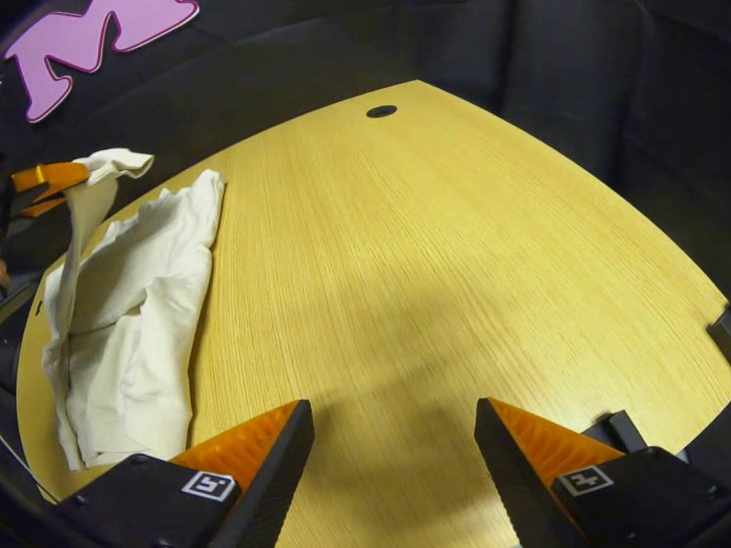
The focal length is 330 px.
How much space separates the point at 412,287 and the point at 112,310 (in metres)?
0.371

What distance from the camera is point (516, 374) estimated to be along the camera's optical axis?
183 mm

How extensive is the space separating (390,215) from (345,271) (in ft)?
0.262

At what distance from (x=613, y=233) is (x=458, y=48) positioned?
0.544 meters

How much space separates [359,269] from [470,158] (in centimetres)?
20.0

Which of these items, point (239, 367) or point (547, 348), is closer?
point (547, 348)

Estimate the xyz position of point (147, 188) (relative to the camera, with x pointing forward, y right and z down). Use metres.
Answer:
(0.551, -0.472, -0.203)

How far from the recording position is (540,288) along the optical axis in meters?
0.214

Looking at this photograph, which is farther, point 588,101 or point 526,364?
point 588,101

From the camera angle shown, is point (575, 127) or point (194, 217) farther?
point (575, 127)

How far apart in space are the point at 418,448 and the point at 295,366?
0.115m

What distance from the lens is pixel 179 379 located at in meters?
0.228

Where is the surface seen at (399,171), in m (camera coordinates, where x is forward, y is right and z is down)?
(0.349, 0.038, -0.133)

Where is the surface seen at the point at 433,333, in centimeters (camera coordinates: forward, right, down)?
(22.0, 4.8, 4.8)

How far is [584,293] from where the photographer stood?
199mm

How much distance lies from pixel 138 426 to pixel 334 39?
26.61 inches

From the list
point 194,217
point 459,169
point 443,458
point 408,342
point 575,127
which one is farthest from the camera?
point 575,127

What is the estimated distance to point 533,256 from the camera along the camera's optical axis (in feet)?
0.759

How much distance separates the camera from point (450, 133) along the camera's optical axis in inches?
14.80

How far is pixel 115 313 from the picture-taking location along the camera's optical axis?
31.4 centimetres

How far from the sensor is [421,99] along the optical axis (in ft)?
1.550

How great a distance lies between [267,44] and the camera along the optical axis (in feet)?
1.278

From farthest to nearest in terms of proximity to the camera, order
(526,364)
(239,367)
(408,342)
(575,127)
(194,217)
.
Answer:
1. (575,127)
2. (194,217)
3. (239,367)
4. (408,342)
5. (526,364)
